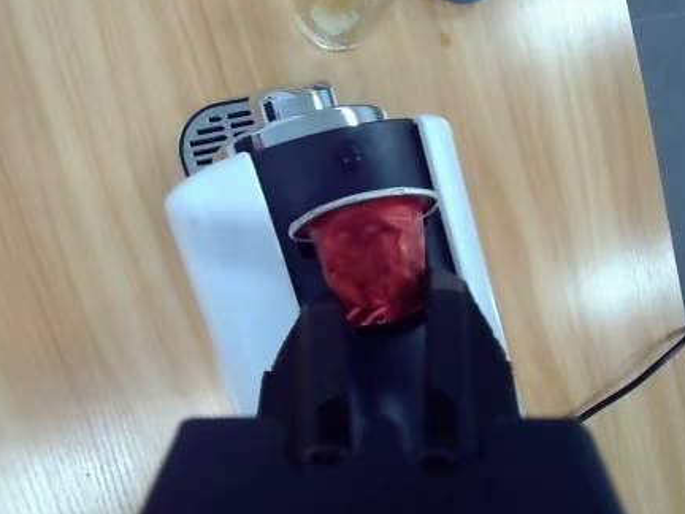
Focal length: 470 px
(1) i need the depth for pixel (x=111, y=167)
Solution: Roughly 31.6 centimetres from the viewpoint.
(2) How far off is the red capsule at (x=371, y=257) from whoever took this picture?
Solution: I'd say 11.2 centimetres.
(3) Which is the closer of the two, pixel (x=141, y=411) or pixel (x=424, y=137)?
Solution: That would be pixel (x=424, y=137).
